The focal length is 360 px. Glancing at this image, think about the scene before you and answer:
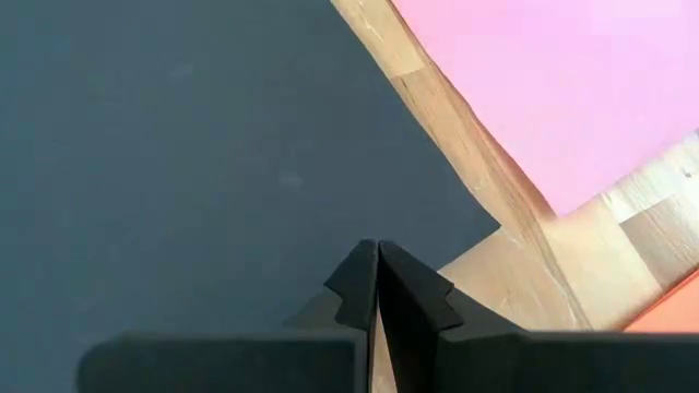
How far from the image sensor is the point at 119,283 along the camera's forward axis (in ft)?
0.446

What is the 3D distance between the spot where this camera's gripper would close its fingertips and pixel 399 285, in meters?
0.030

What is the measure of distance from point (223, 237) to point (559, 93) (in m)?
0.178

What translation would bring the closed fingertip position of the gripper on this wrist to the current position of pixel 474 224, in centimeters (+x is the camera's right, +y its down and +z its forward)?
(4.5, -0.7, 4.6)

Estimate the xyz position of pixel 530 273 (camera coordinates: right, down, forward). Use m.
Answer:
(0.078, 0.032, 0.151)

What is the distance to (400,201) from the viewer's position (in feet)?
0.509

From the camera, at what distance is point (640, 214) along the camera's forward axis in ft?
0.539

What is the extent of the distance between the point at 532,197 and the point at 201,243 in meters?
0.146

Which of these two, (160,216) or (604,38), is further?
(604,38)

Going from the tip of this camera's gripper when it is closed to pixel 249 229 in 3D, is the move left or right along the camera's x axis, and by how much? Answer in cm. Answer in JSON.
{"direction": "left", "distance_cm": 5.1}

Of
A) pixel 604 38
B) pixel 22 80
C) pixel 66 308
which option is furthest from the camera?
pixel 604 38

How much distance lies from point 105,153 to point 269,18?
9.9cm

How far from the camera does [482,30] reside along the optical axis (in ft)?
0.622

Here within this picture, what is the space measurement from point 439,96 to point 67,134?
0.551 ft

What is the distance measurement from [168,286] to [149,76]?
0.096 metres

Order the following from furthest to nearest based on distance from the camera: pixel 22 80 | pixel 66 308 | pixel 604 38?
pixel 604 38 > pixel 22 80 > pixel 66 308

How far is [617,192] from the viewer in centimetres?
16.7

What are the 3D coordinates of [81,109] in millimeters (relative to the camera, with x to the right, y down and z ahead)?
(-117, -39, 155)

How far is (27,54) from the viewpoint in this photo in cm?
15.9

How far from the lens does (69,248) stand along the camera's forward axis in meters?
0.138

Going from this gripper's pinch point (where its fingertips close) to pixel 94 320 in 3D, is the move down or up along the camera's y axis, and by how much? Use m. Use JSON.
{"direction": "down", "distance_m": 0.027}

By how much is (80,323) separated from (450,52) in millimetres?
201

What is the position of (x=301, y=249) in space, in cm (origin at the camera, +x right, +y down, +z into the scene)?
(-1.9, 2.1, 14.6)

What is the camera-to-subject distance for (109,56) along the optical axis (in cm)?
16.3

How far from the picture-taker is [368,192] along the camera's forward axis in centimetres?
15.5

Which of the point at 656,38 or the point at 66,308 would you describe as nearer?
the point at 66,308

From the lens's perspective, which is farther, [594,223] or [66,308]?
[594,223]
